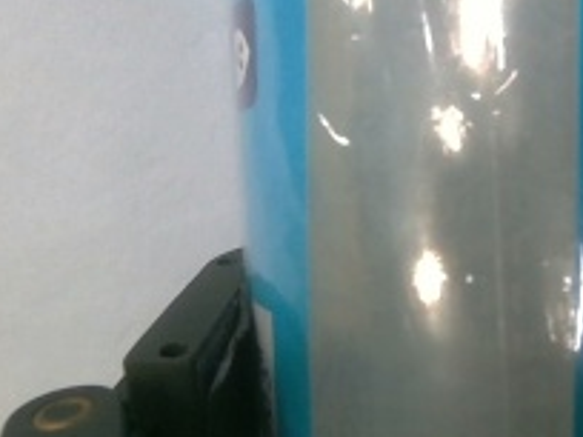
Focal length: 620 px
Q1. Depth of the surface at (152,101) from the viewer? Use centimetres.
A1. 12.0 cm

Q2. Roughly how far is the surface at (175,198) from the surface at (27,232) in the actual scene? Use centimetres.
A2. 2.7 cm

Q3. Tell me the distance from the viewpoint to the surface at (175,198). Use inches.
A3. 4.7 in

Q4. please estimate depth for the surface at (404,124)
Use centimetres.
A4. 5.8 cm

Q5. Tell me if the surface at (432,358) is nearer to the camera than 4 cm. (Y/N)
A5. N

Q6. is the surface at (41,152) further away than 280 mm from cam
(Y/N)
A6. N

